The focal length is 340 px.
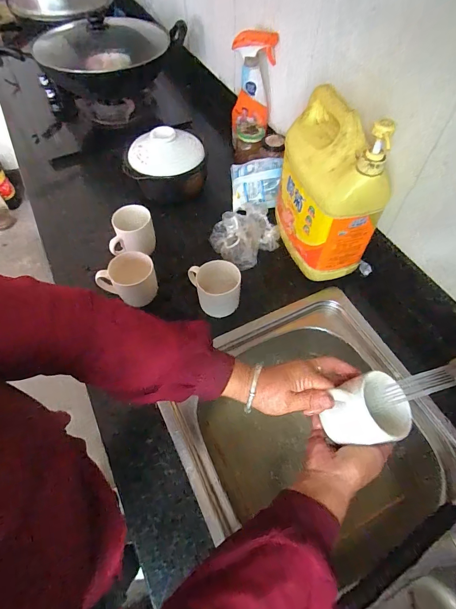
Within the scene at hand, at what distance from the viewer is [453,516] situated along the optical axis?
0.417 m

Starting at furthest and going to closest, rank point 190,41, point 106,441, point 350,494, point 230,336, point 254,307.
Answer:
point 190,41, point 254,307, point 230,336, point 106,441, point 350,494

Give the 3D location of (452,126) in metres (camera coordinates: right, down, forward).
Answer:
(0.297, -0.235, 0.444)

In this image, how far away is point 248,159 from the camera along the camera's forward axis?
0.773 m

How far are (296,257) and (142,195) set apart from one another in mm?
395

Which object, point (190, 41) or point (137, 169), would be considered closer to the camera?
point (137, 169)

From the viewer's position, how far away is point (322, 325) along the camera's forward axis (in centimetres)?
63.5

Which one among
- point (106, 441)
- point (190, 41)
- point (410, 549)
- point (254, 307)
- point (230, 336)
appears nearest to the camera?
point (410, 549)

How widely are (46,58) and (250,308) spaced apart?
89.4cm

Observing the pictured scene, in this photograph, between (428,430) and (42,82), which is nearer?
(428,430)

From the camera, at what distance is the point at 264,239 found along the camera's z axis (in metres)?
0.690

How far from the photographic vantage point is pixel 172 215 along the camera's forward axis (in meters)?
0.807

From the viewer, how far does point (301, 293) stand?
25.83 inches

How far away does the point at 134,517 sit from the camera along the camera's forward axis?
462mm

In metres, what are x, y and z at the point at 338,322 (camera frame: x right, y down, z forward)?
(0.206, 0.034, 0.627)

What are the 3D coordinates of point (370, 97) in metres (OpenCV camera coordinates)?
(0.230, -0.334, 0.543)

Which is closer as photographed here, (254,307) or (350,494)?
(350,494)

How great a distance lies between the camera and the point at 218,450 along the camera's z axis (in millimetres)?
615

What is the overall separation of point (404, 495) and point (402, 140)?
56.0 cm

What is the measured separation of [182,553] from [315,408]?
0.854ft

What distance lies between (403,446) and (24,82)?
1.411 metres

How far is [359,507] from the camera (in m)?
0.566

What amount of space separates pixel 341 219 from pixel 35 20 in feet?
3.660
